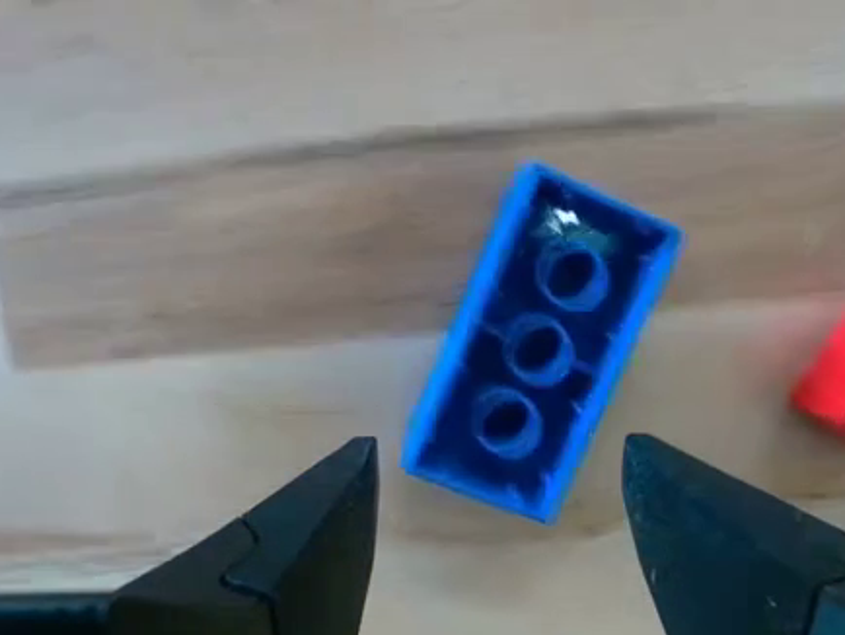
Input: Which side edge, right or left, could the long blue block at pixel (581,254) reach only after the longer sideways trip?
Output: left
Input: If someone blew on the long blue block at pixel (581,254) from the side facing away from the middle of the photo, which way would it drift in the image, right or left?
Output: left
